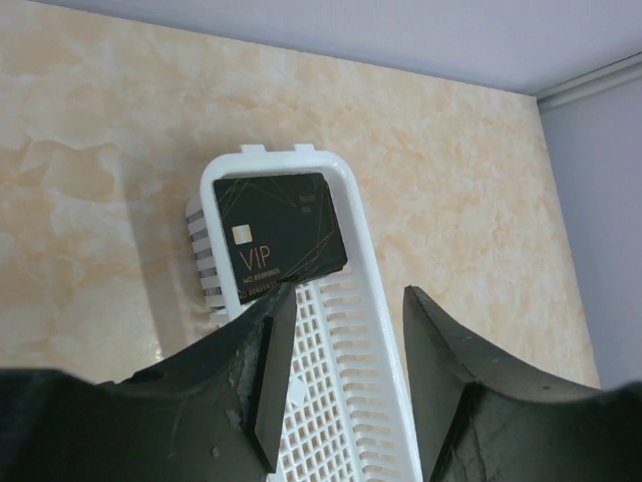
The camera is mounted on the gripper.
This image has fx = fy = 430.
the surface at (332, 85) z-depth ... 33 cm.
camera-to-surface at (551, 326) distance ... 54 cm.
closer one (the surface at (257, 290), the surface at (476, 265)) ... The surface at (257, 290).
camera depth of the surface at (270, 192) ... 24 cm.
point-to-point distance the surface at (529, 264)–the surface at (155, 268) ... 46 cm.
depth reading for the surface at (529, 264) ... 52 cm.
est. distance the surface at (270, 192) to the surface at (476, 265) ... 28 cm.
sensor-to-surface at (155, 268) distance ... 22 cm.
